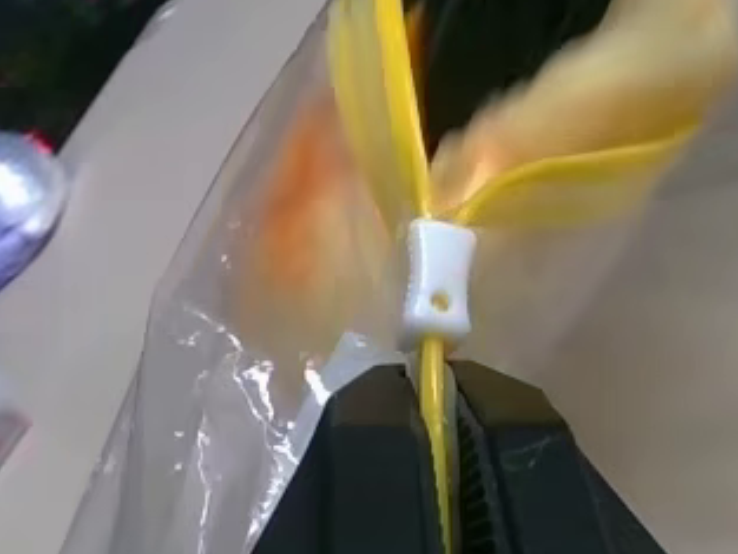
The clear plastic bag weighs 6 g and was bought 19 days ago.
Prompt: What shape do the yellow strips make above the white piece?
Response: They spread apart into a V shape.

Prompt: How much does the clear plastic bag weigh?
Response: 6 g

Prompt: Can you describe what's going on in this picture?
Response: Black gripper jaws are around the yellow closure of a clear plastic bag, just below its white slider, with blurry orange and tan shapes behind and a pale surface underneath.

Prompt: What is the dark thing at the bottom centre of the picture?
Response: It is a pair of black gripper jaws.

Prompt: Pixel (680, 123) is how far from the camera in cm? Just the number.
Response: 12.4

